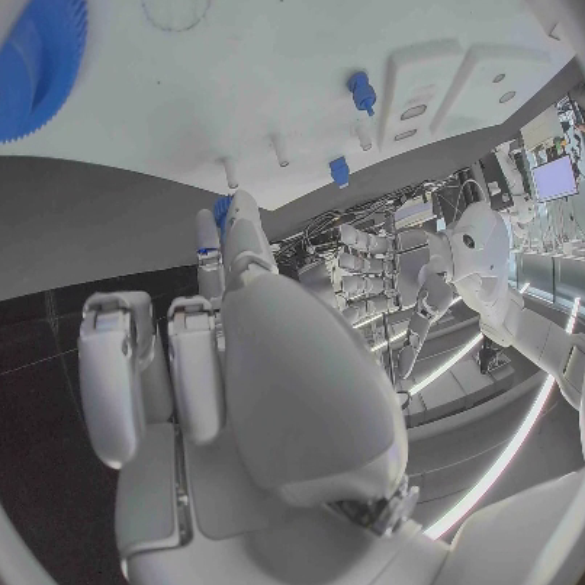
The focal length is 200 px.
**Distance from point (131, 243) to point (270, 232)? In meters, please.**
Just about 0.328 meters.

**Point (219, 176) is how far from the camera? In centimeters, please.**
The camera is 14.2 centimeters from point (219, 176).

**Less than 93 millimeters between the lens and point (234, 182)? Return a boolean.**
false

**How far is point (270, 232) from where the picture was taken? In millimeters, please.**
Point (270, 232) sits about 475 millimeters away.

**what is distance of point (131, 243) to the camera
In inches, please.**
Point (131, 243) sits about 7.6 inches away.

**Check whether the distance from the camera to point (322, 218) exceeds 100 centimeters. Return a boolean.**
false

